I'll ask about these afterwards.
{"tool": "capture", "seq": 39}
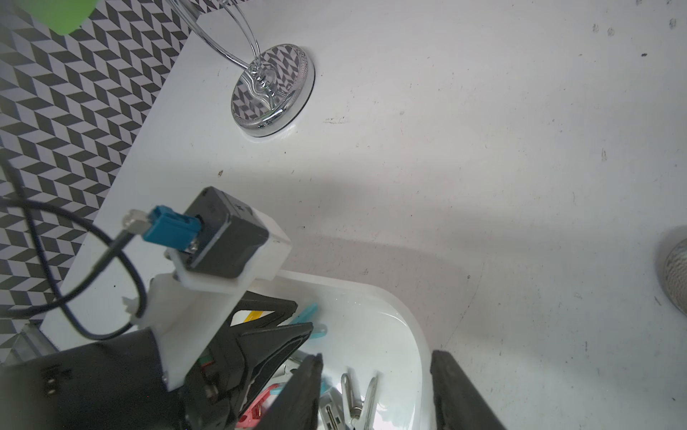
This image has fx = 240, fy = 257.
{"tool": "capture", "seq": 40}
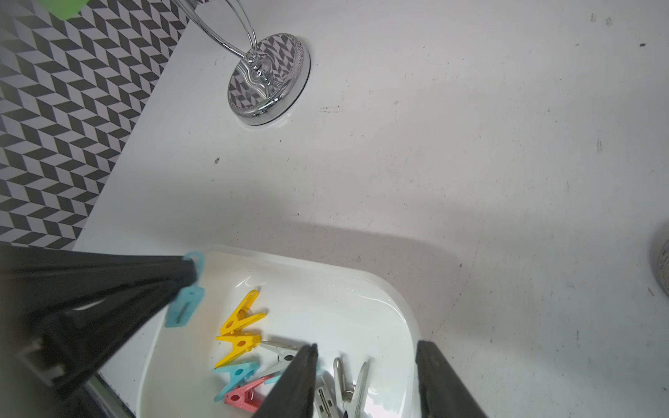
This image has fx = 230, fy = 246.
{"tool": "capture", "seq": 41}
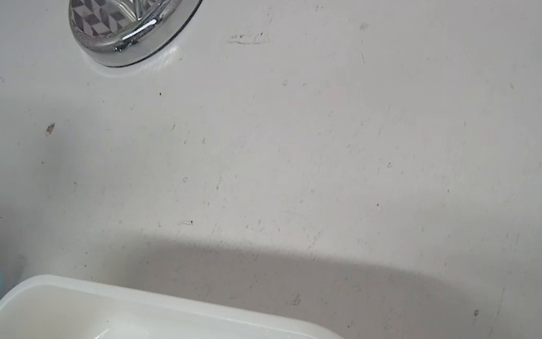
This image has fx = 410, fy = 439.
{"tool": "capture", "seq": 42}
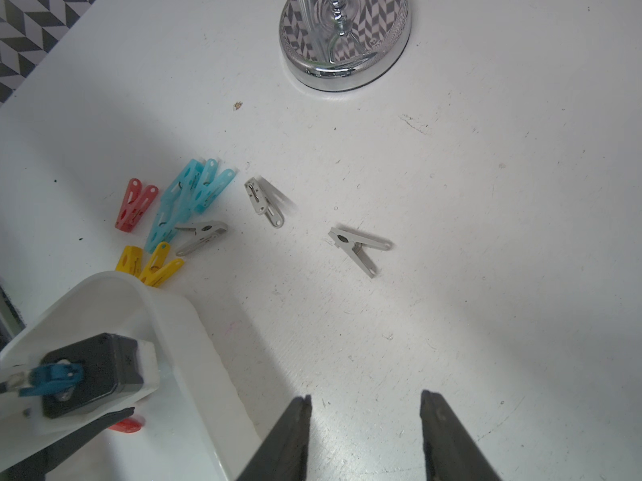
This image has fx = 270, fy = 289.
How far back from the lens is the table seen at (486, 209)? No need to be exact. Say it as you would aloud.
Twenty-three centimetres
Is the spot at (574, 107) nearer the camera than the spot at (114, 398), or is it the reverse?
The spot at (114, 398)
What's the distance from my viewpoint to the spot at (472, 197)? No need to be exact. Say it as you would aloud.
Twenty-four centimetres
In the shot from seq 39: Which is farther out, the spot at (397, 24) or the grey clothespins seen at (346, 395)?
The spot at (397, 24)
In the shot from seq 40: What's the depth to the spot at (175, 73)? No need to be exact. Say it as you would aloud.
Forty-eight centimetres
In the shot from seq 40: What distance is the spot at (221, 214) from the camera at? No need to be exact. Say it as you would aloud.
Thirty-two centimetres
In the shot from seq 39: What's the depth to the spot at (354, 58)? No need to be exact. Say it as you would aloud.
Thirty-three centimetres
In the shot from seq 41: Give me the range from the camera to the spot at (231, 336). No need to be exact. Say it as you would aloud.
Twenty-two centimetres
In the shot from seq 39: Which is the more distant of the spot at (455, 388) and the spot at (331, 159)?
The spot at (331, 159)
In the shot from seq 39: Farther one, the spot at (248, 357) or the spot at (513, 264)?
The spot at (513, 264)
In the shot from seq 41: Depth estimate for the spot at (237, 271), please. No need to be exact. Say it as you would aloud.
Twenty-four centimetres
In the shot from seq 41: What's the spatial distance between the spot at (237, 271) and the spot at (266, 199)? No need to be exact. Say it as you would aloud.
Five centimetres
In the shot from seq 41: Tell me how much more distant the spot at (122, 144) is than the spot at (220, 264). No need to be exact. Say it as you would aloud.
Seven centimetres
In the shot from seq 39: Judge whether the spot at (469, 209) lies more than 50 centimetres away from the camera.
No
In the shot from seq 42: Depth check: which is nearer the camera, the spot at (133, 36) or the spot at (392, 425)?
The spot at (392, 425)
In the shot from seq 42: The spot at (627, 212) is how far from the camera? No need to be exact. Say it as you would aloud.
Twenty-one centimetres
